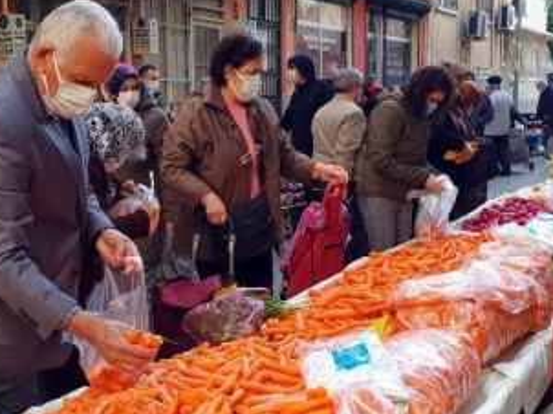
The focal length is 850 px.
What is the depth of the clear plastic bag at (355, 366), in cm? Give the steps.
Edge pixels: (301, 371), (410, 390)
Real span ≈ 36.4 cm
Span in pixels = √((410 - 301)² + (390 - 371)²) = 111 px
Distance = focal length · real span / span in pixels = 850 · 36.4 / 111 = 278.7 cm
